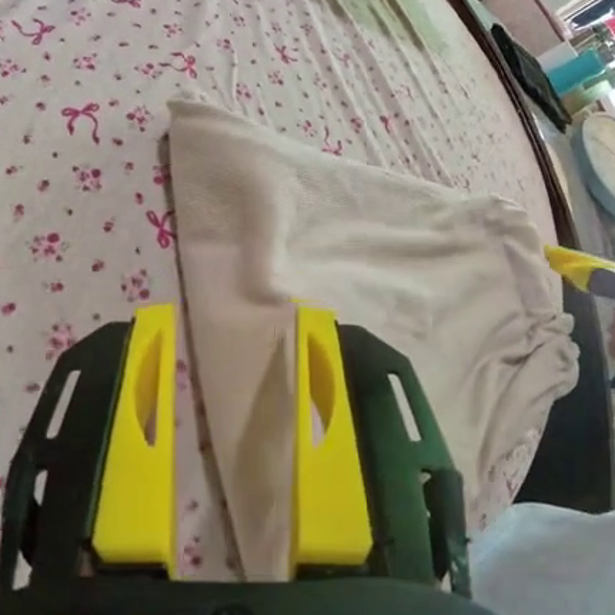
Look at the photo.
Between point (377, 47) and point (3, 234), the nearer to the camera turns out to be point (3, 234).
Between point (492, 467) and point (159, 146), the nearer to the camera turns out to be point (159, 146).
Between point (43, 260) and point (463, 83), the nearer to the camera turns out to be point (43, 260).
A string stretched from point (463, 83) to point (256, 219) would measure 47.3 centimeters.
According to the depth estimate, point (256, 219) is 19.3 centimeters from the camera.
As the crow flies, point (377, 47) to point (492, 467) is 41.6 centimeters.
